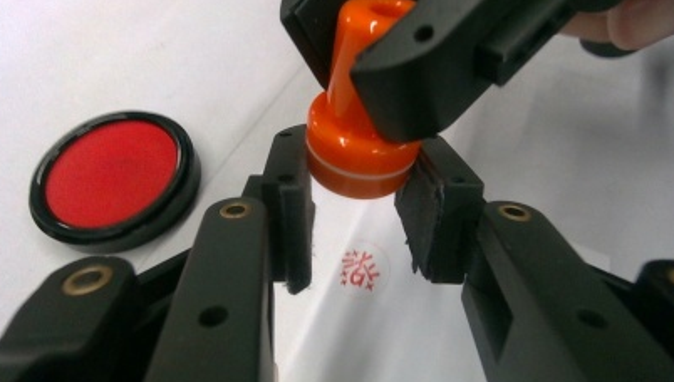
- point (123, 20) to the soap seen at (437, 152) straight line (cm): soap not found
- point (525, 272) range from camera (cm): 6.0
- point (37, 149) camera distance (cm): 17.7
